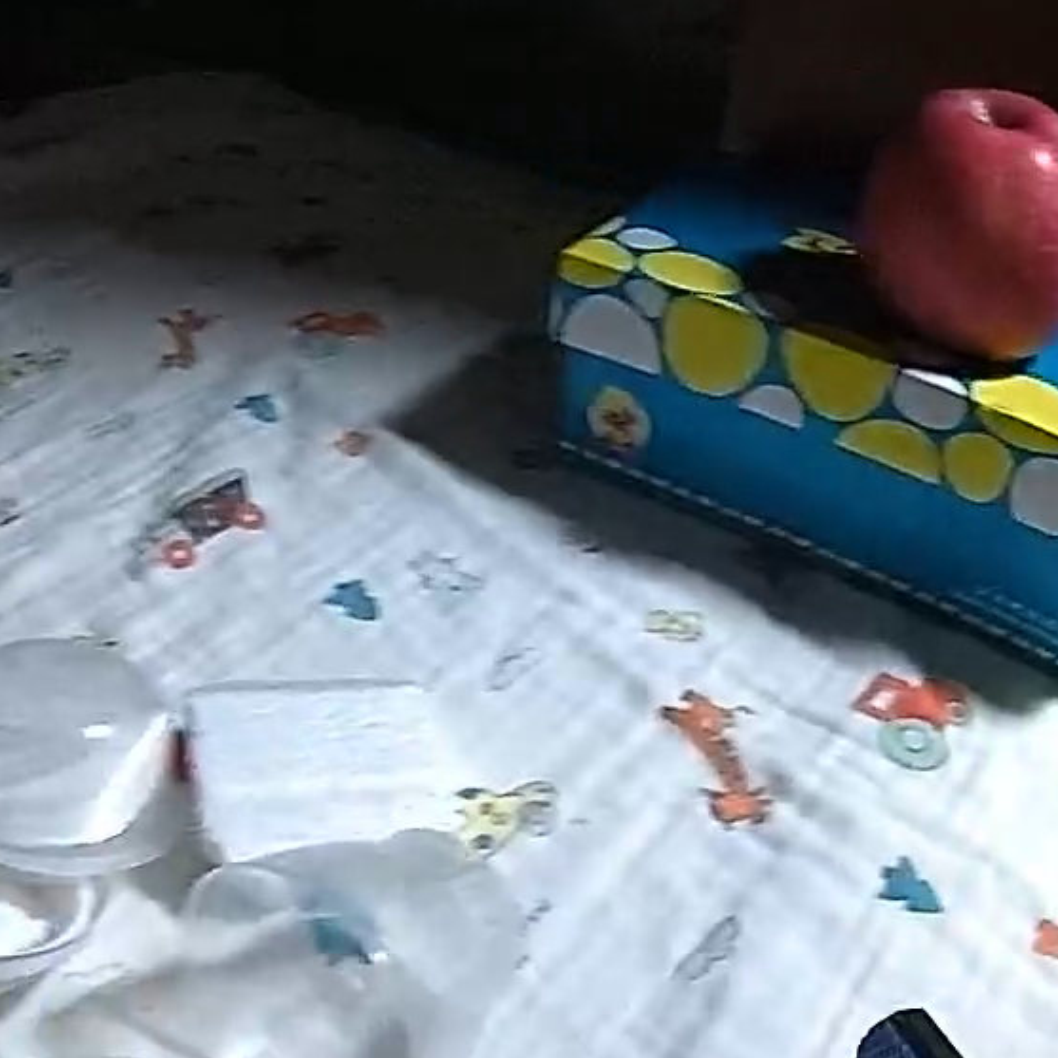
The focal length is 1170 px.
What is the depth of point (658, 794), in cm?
30.6
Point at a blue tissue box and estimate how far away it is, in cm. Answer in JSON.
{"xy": [1034, 506], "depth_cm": 30.6}
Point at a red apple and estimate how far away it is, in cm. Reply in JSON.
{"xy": [981, 213], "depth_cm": 28.2}
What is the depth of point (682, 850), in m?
0.293
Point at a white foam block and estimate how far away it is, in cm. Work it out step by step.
Position in the image: (295, 762)
Edges: (192, 778), (443, 738)
Span in the image = √((443 - 192)² + (778 - 738)²) = 254 px
True span ≈ 6.2 cm
Distance from the camera = focal length · true span / span in the image = 1170 · 6.2 / 254 = 28.6 cm
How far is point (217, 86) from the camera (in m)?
0.713
